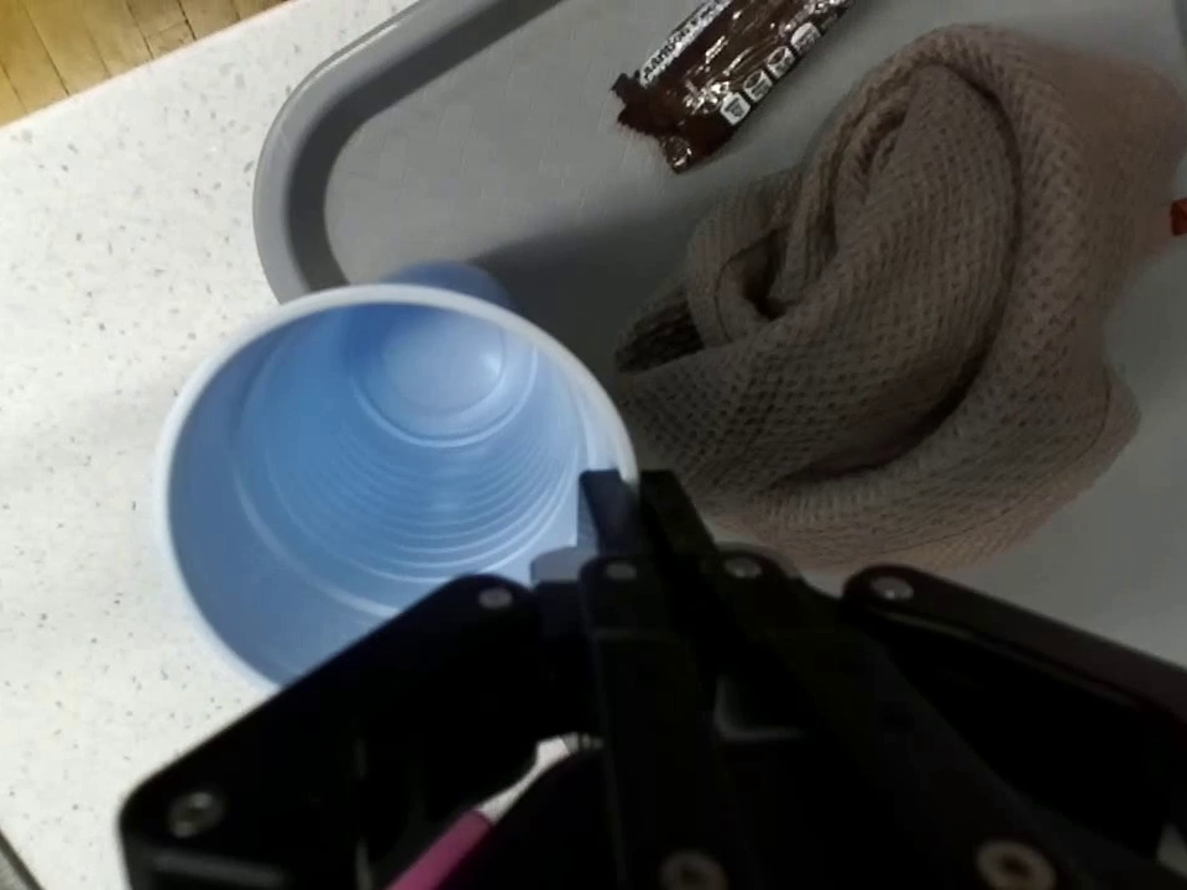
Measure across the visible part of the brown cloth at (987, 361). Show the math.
True size ≈ 12.3 cm
Opposite edges: (805, 157), (1094, 480)
Size in pixels = sqrt((1094 - 805)^2 + (480 - 157)^2) = 433 px
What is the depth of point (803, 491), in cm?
27.5
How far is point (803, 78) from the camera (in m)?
0.284
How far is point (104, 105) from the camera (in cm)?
29.2
